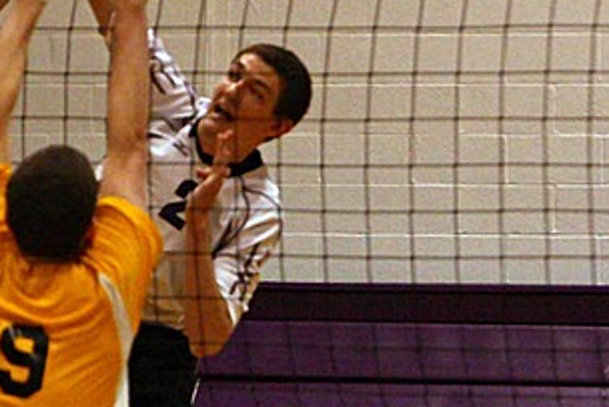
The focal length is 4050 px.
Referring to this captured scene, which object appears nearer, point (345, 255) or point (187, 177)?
point (187, 177)

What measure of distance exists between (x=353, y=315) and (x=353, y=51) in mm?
1341

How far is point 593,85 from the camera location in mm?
19729

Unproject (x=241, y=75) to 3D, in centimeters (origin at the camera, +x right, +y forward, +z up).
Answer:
(-21, 1339, 42)

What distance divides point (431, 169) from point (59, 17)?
2074 mm

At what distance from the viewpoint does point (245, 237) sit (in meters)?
13.8

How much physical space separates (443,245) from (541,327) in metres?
0.66

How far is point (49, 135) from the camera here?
2007cm

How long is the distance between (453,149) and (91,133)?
185 centimetres

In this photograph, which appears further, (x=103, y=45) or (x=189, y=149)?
(x=103, y=45)

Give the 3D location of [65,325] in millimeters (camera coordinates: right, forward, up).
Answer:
(-580, 9820, -296)

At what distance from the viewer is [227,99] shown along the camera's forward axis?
44.0 feet

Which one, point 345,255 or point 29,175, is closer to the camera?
point 29,175

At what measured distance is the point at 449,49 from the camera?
19826 mm

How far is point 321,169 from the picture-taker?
19.9m

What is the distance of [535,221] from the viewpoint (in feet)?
64.5

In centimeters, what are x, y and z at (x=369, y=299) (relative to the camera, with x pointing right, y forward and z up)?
(32, 1971, -47)

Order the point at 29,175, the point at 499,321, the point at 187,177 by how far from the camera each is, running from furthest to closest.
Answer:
the point at 499,321
the point at 187,177
the point at 29,175

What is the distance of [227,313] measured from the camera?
13.7 meters

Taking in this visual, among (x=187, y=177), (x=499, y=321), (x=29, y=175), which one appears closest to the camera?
(x=29, y=175)

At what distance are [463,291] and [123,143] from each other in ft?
30.0

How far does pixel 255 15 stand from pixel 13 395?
10184 millimetres

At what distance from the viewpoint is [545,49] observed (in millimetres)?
19686
